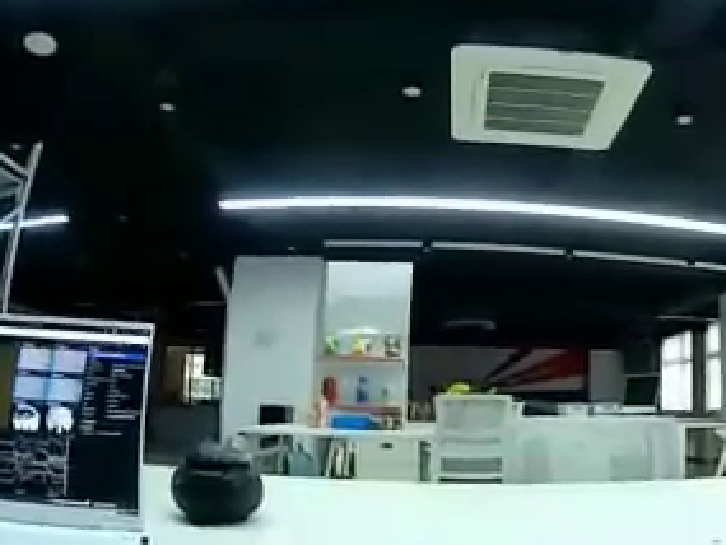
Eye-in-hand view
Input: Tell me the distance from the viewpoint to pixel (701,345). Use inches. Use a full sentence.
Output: Pixel (701,345) is at a depth of 193.4 inches.
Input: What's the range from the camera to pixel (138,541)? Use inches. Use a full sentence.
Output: The camera is separated from pixel (138,541) by 18.8 inches.
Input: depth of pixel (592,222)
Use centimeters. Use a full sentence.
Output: The distance from the camera to pixel (592,222) is 443.2 centimeters.
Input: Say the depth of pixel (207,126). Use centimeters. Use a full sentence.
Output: Pixel (207,126) sits 338.4 centimeters from the camera.
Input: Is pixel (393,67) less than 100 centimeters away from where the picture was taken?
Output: No.
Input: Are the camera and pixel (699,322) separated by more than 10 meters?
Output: No.
